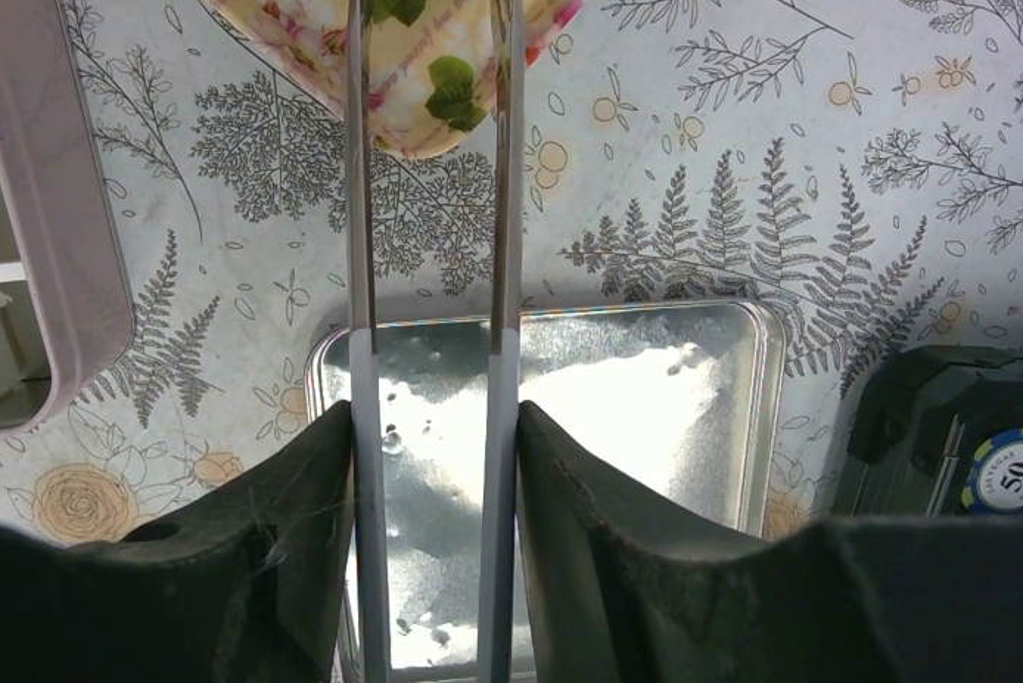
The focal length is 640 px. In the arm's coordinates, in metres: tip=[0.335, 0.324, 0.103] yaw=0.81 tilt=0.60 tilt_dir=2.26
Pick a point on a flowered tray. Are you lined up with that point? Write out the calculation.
Flowered tray: pixel (434, 56)
Where the gripper would land if it went straight down: (415, 315)
Error right in the image ≈ 0.006 m
Error up in the image ≈ 0.090 m
Image right, in the arm's axes = (cos(yaw), sin(yaw)) = (cos(0.81), sin(0.81)) = (0.689, 0.724)
Image up, in the arm's axes = (-sin(yaw), cos(yaw)) = (-0.724, 0.689)
Move = error right · image right + error up · image up = 0.006 · (0.689, 0.724) + 0.090 · (-0.724, 0.689) = (-0.061, 0.066) m
Goal = tip + move = (0.335, 0.324) + (-0.061, 0.066) = (0.274, 0.390) m
Length of the move = √((-0.061)² + 0.066²) = 0.090 m
Lined up (within 0.02 m)? 0.090 ≥ 0.02, so no
